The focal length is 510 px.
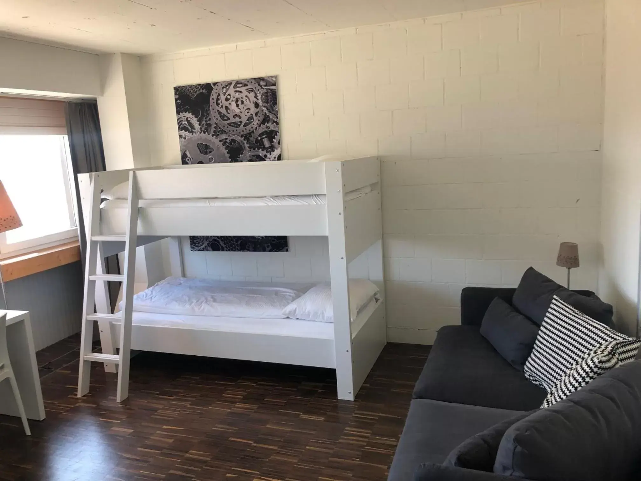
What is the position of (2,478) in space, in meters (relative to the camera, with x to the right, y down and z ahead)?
(-1.58, 1.18, 2.51)

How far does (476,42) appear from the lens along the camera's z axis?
11.1 ft

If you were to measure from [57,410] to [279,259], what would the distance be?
1.87 metres

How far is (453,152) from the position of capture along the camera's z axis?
11.7 ft

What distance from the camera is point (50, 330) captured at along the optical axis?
14.0ft

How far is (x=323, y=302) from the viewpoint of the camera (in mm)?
3303

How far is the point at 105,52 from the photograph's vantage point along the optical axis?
4008 mm

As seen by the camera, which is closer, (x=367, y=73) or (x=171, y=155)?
(x=367, y=73)

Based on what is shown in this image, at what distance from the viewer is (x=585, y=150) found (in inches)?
129

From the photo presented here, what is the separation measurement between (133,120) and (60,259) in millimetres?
1281

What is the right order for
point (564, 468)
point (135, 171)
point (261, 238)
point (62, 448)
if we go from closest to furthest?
1. point (564, 468)
2. point (62, 448)
3. point (135, 171)
4. point (261, 238)

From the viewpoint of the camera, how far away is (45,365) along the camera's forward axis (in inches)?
152

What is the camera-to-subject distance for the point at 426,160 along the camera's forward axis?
3625 millimetres

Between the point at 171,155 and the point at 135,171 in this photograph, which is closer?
the point at 135,171

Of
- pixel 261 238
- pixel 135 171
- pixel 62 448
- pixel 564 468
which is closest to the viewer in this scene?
pixel 564 468

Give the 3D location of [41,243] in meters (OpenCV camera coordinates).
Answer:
(-2.32, 0.02, 4.20)

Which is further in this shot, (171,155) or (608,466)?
(171,155)

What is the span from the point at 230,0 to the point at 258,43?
1.14 meters

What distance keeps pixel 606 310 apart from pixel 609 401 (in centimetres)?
90

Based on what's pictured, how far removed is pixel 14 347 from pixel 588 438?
119 inches

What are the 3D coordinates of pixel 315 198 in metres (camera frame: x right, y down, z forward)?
(-0.03, -0.25, 3.01)

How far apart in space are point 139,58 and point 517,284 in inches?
138

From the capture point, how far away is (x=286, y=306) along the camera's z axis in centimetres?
341
